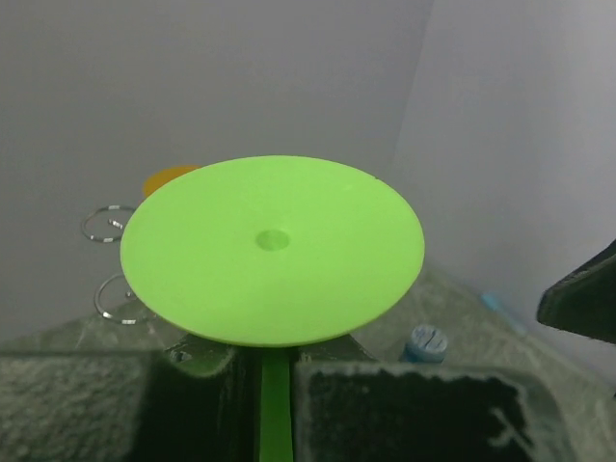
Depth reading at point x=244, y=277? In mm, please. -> 94 mm
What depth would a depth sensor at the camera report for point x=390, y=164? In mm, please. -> 1052 mm
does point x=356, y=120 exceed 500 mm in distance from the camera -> Yes
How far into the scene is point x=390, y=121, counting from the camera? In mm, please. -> 971 mm
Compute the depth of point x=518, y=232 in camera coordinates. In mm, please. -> 842 mm
